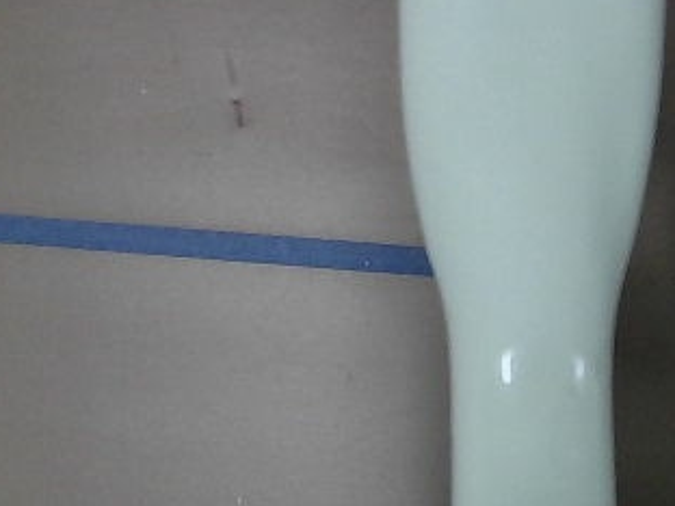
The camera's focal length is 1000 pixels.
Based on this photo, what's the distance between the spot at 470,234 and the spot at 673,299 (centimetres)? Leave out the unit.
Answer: 20.1
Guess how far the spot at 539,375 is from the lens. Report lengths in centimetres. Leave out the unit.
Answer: 14.3
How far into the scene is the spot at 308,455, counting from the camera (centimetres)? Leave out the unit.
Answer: 35.9
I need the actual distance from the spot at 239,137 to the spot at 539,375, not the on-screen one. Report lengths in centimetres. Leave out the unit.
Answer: 21.8
